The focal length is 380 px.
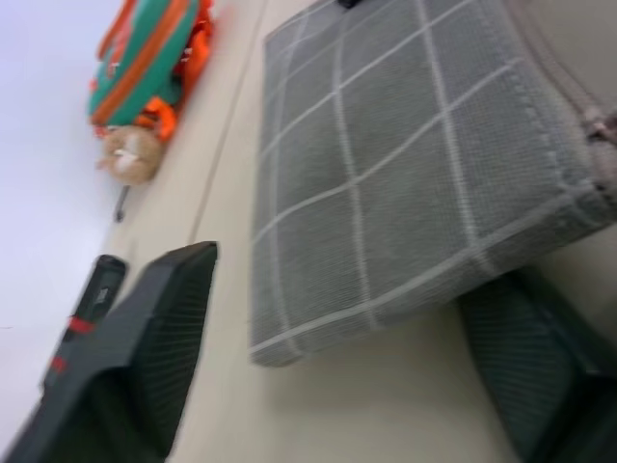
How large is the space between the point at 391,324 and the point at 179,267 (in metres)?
0.048

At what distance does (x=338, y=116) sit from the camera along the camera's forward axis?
4.71 inches

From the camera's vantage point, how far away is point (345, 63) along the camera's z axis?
0.430ft

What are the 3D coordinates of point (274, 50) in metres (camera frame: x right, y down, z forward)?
(-0.016, -0.098, 0.202)

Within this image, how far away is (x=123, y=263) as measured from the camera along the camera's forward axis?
407 millimetres

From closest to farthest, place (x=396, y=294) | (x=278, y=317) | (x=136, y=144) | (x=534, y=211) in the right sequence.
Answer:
(x=534, y=211), (x=396, y=294), (x=278, y=317), (x=136, y=144)

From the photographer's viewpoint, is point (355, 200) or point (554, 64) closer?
point (554, 64)

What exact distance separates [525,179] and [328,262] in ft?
0.176

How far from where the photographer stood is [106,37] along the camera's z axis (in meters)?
0.551

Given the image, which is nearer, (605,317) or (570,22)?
(605,317)

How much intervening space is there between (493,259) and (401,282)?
0.068 feet

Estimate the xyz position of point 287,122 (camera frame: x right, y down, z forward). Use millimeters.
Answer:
(-7, -43, 149)

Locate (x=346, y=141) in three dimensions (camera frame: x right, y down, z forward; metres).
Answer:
(0.013, -0.028, 0.115)

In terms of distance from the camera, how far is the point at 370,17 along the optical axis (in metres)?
0.134

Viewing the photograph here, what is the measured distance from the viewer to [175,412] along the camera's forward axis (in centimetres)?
7.2

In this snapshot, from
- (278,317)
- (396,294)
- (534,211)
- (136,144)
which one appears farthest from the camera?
(136,144)

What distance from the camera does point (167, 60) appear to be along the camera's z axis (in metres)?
0.447

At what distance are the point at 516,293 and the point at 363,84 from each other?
0.251 feet

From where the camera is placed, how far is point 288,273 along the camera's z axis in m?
0.119

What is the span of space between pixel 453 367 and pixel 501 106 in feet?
0.182

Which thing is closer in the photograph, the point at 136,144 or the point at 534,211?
the point at 534,211

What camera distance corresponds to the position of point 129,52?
438 millimetres

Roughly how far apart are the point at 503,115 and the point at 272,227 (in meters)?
0.079
